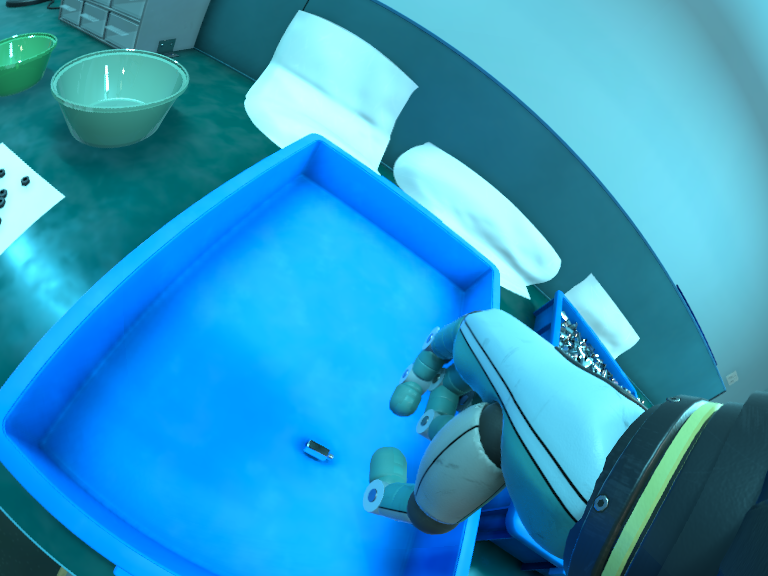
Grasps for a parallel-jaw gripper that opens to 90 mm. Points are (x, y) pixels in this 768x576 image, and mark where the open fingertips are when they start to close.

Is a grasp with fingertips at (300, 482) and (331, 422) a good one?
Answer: Yes

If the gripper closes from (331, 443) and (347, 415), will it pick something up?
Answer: No

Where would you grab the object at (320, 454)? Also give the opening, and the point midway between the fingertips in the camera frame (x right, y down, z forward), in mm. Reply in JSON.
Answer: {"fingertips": [[305, 471], [327, 435]], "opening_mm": 34, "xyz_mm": [-48, 118, 214]}

